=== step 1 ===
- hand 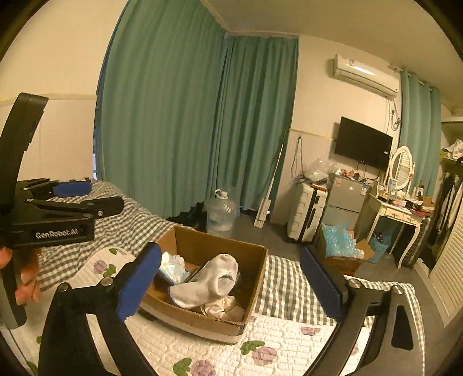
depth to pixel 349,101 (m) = 1.5
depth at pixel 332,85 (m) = 1.5
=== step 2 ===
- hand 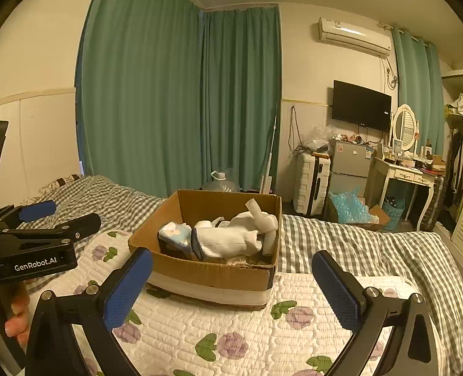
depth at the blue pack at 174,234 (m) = 0.3
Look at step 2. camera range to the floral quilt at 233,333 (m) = 0.2
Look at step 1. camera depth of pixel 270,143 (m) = 2.0
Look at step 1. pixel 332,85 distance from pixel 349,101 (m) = 0.3
